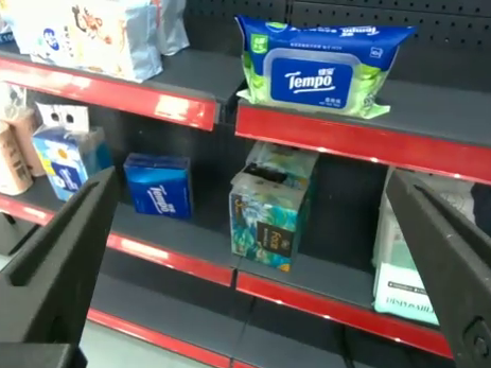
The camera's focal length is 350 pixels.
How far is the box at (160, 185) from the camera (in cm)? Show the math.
Actual span: about 15.5 cm
Edge pixels: (129, 183), (191, 188)
Apparent span = sqrt((191 - 129)^2 + (188 - 183)^2) = 62 px
Distance = focal length * actual span / apparent span = 350 * 15.5 / 62 = 87.5 cm
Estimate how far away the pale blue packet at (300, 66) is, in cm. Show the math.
Actual span: about 17.6 cm
Edge pixels: (243, 63), (387, 72)
Apparent span = sqrt((387 - 243)^2 + (72 - 63)^2) = 144 px
Distance = focal length * actual span / apparent span = 350 * 17.6 / 144 = 42.8 cm
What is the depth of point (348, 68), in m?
0.406
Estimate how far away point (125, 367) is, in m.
1.245
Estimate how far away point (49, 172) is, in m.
0.937
